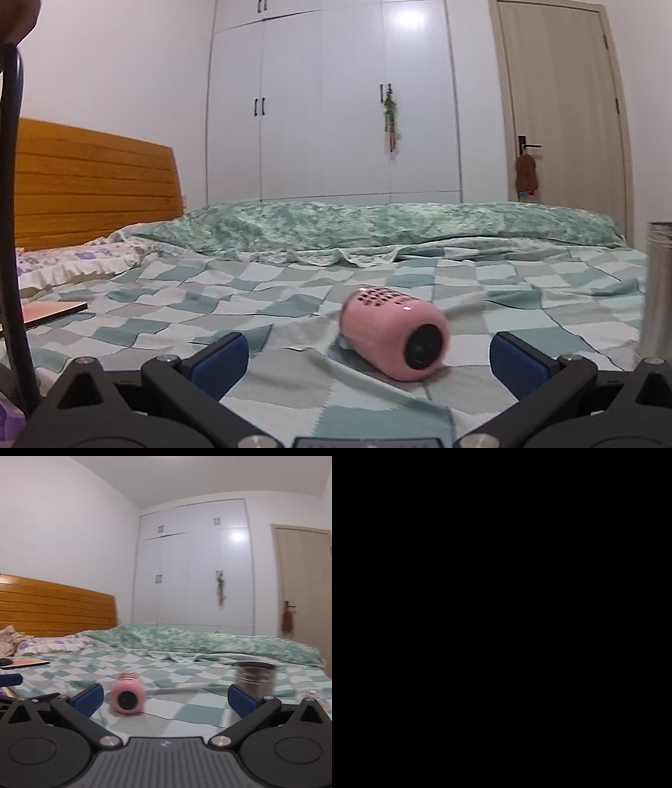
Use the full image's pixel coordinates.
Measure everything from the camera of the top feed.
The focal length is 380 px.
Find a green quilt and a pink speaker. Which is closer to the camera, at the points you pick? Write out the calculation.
Green quilt: pixel (372, 223), depth ~ 127.8 cm
Pink speaker: pixel (395, 340), depth ~ 34.4 cm
Comparison: 34.4 < 127.8
Answer: pink speaker
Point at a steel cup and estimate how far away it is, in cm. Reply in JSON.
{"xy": [669, 296], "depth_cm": 27.3}
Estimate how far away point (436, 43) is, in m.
2.332
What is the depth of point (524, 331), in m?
0.469
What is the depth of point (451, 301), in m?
0.608
